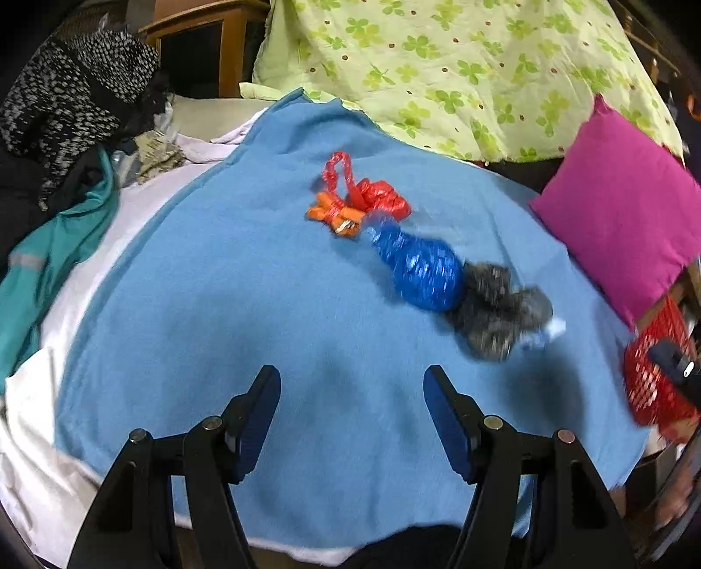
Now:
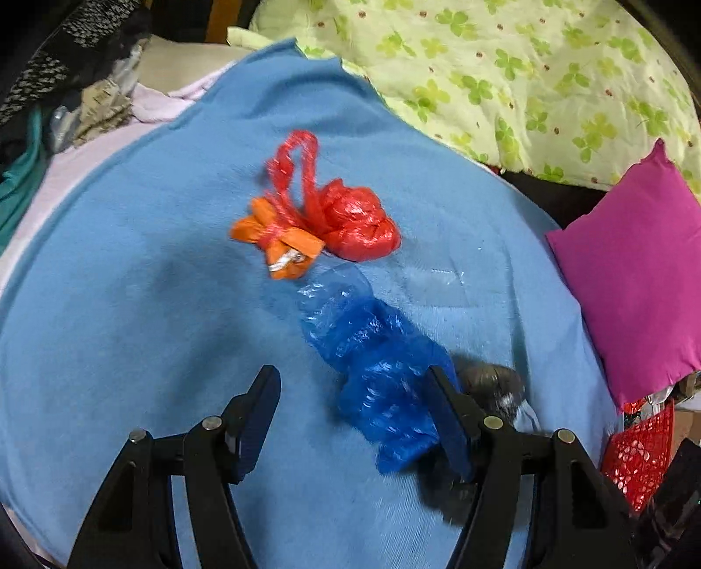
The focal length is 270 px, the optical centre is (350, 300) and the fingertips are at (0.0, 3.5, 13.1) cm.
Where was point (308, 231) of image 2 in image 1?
[354, 208]
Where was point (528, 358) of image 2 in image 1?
[518, 272]
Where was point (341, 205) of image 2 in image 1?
[371, 191]
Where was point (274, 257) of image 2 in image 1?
[337, 224]
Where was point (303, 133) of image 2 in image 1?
[341, 153]
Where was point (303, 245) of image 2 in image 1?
[353, 216]
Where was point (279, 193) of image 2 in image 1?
[331, 191]
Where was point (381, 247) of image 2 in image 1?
[399, 211]
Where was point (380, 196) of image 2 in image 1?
[393, 186]
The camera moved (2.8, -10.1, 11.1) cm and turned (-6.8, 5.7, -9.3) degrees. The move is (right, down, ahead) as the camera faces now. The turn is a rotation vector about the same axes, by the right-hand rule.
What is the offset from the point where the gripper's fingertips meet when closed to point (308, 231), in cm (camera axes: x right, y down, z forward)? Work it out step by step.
In image 1: (354, 208)
Lens distortion: small
With the camera's turn undone = (354, 208) rotated by (6.8, -5.7, 9.3) degrees = (345, 170)
Disparity in y = 170 − 231 = -61 px
Pixels from centre = 170 − 300 = -130 px
Depth = (focal length × move down − pixels from centre × move ahead) ÷ disparity = (270 × (-10.1) − (-130) × 11.1) ÷ (-61) = (-2727 − (-1443)) ÷ (-61) = -1284 ÷ (-61) = 21.0 cm
Right of the camera ≈ -3.4 cm
Down from the camera ≈ -5.6 cm
From the fingertips = (right, down, depth) − fingertips = (-3.4, -5.6, 21.0) − (0.0, 3.5, 13.1) = (-3.4, -9.1, 7.9) cm
If I closed now, would that point be between the fingertips? no
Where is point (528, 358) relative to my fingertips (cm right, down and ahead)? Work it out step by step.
In image 1: (518, 272)
Lens distortion: too large to triangulate
Depth by eye ≈ 22.5 cm
Right of the camera ≈ 18.1 cm
Down from the camera ≈ 5.9 cm
From the fingertips = (right, down, depth) − fingertips = (18.1, 5.9, 22.5) − (0.0, 3.5, 13.1) = (18.1, 2.4, 9.4) cm
If I closed now, would that point be between the fingertips? no
